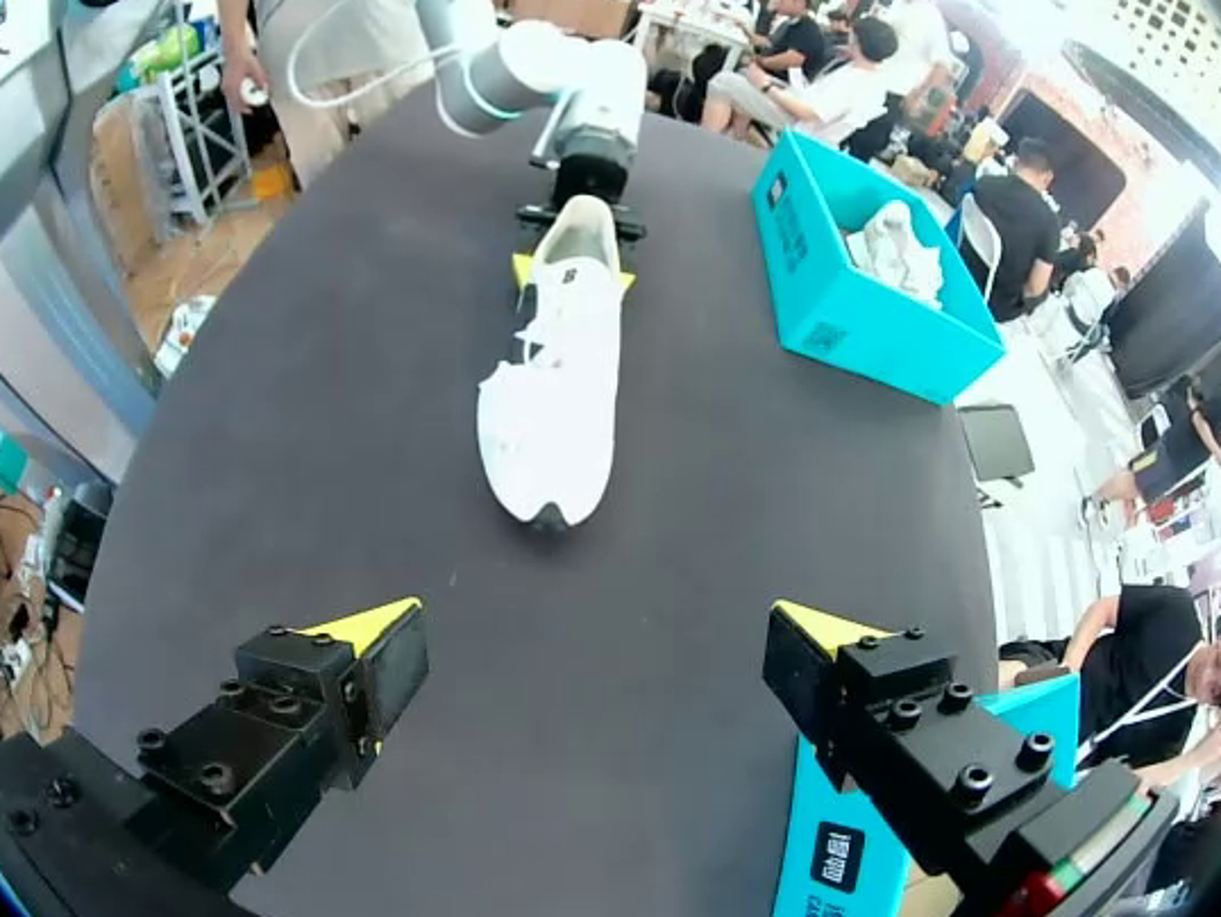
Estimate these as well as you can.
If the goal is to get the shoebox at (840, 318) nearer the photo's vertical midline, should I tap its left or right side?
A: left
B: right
B
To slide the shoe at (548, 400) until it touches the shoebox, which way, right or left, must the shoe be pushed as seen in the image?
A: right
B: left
A
